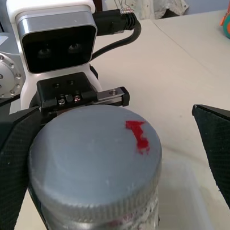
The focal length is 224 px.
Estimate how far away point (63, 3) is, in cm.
11.7
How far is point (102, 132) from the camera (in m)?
0.081
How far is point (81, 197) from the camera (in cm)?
6.6
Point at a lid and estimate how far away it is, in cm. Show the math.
Position in the image: (93, 164)
Opposite edges: (29, 167), (161, 167)
Span in the image = 161 - 29 = 132 px
Actual span: about 4.5 cm
Distance = focal length * actual span / span in the image = 224 * 4.5 / 132 = 7.6 cm
